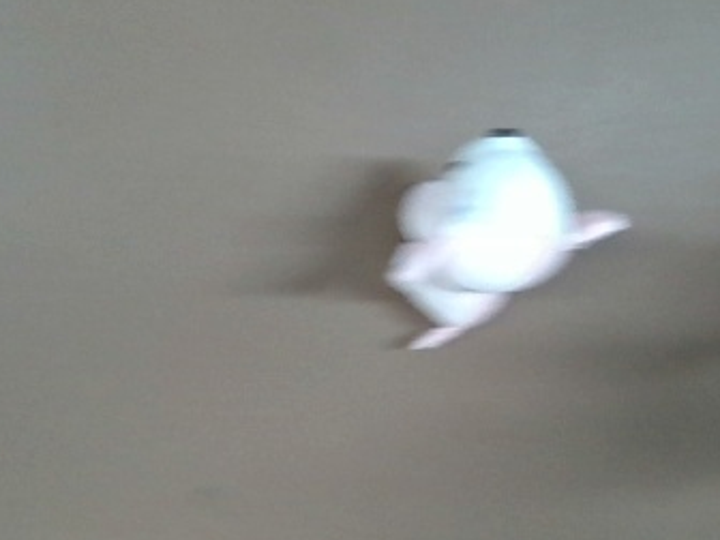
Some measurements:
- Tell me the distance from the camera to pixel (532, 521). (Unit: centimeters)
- 75.7 centimetres
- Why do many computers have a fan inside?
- The fan moves air through the computer to keep its parts from overheating.
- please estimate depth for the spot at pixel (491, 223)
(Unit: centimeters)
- 55.3 centimetres
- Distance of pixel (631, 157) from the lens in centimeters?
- 74.7 centimetres
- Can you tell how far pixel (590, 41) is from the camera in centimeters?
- 73.0 centimetres
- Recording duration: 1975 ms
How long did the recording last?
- The recording lasted 1975 ms.
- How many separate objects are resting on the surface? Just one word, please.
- One
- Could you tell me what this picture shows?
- A blurry white and pale pink object, probably a soft toy, lies on a plain greyish-brown surface.
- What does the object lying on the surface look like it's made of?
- It looks like soft, plush fabric, though the blur makes it hard to be certain.
